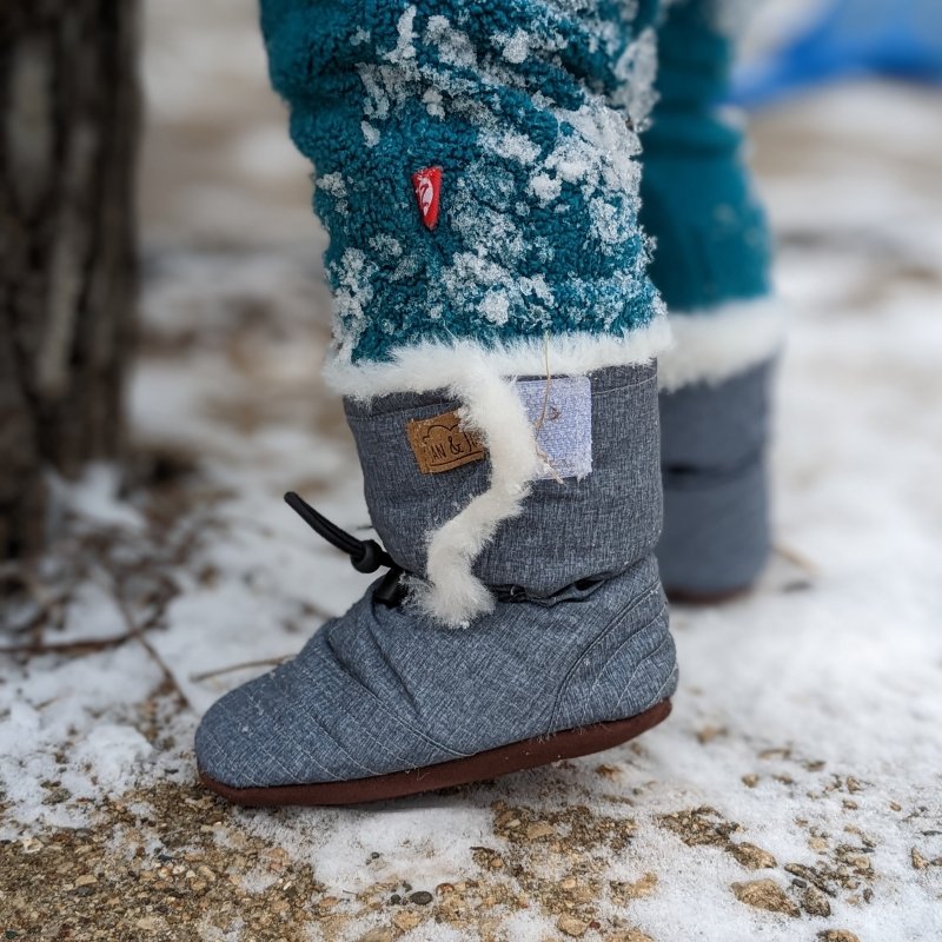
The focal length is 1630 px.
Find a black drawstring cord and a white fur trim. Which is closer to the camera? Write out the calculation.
Black drawstring cord: at (353, 550), depth ~ 51.5 cm
White fur trim: at (498, 360), depth ~ 46.8 cm
Compare the depths: 46.8 < 51.5
Closer to the camera: white fur trim
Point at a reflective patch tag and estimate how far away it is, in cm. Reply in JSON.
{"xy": [561, 423], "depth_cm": 47.5}
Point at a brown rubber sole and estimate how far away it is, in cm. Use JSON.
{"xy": [453, 767], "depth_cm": 48.8}
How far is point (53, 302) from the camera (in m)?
0.68
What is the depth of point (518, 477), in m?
0.47
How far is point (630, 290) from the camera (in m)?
0.48
